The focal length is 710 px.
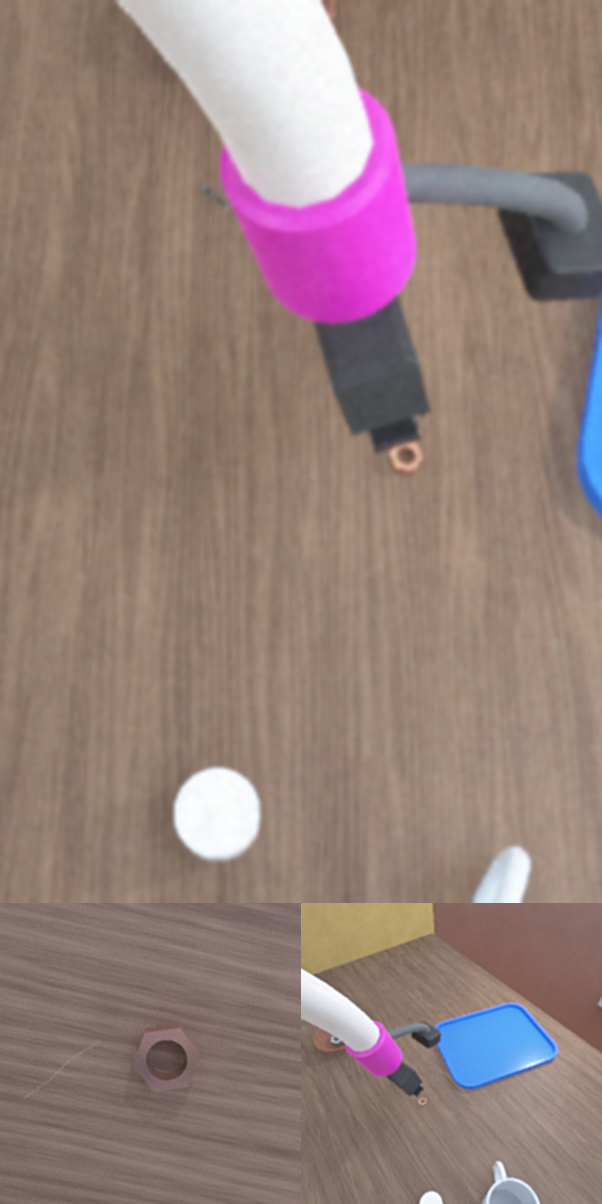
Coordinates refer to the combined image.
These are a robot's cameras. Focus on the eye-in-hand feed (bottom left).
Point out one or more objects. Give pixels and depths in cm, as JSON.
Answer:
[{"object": "nut", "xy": [167, 1077], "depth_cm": 19.1}]

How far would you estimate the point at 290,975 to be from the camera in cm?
19.1

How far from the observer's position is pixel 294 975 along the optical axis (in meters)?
0.191

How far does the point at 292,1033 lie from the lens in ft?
0.638

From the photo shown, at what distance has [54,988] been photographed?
0.192 m

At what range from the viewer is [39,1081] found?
19.7 centimetres

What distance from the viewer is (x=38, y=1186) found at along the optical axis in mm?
203
